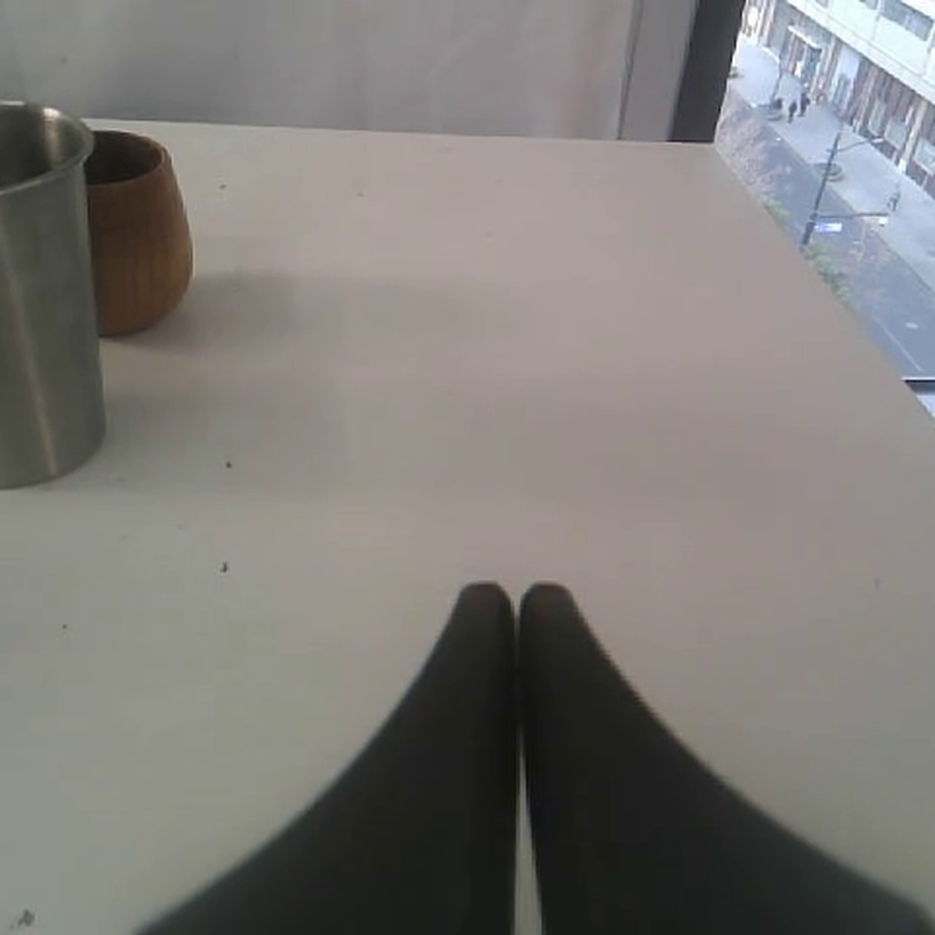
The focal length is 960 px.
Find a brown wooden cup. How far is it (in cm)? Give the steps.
Location: (137, 219)
Opposite edges: (131, 136), (149, 326)
Apparent span = √((149 − 131)² + (326 − 136)²) = 191 px
Actual span ≈ 9.2 cm
Depth = focal length × actual span ÷ apparent span = 960 × 9.2 ÷ 191 = 46.2 cm
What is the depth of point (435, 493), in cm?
41.3
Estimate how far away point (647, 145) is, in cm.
82.2
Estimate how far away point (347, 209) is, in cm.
65.0
